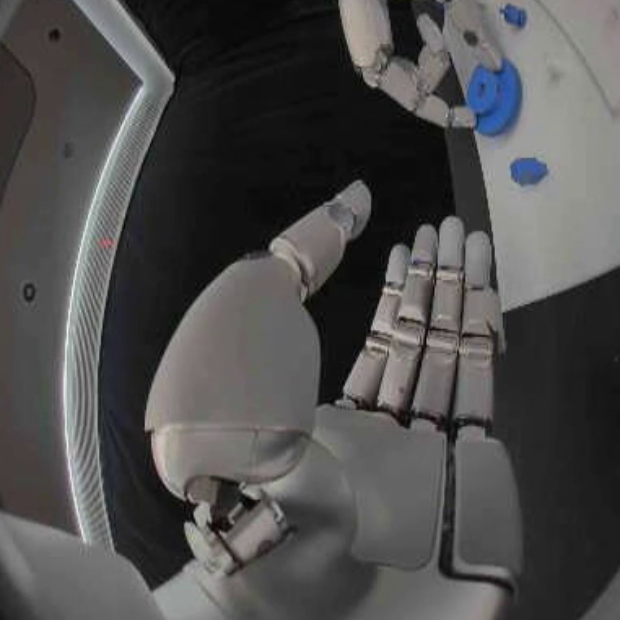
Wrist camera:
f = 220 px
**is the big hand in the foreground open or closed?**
open, fingers extended

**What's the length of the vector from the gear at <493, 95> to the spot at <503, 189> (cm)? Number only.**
7.4

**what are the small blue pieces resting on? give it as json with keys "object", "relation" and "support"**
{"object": "small blue pieces", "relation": "on", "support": "white surface"}

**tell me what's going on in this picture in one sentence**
a pale robot hand fills the foreground with its palm and fingers spread out, while another robot hand at the top reaches to a round blue part on a white table with a couple of smaller blue pieces nearby.

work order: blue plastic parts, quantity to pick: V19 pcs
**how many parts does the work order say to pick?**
the work order says to pick V19 pcs.

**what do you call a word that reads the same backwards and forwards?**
a palindrome

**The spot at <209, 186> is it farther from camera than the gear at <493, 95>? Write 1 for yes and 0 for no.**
1

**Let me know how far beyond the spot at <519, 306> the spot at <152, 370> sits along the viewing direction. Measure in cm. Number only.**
68.5

